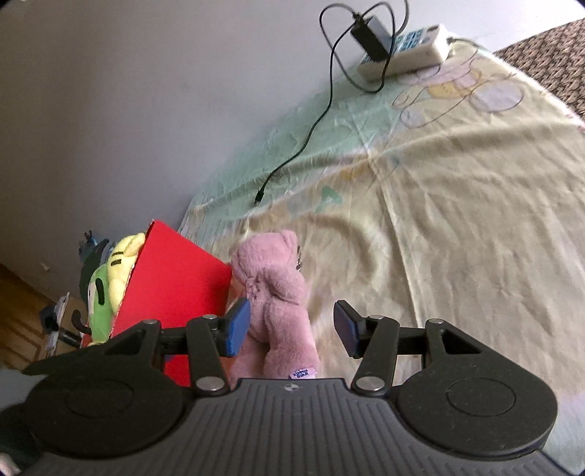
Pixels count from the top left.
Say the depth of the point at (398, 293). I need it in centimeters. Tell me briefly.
Close to 18.7 cm.
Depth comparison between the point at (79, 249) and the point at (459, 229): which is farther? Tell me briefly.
The point at (79, 249), by depth.
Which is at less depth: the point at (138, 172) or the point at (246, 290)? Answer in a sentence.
That would be the point at (246, 290).
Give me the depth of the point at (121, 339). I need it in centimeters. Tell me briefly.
6.8 cm or so.
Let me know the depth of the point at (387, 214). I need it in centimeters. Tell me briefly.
Maybe 23.4 cm.
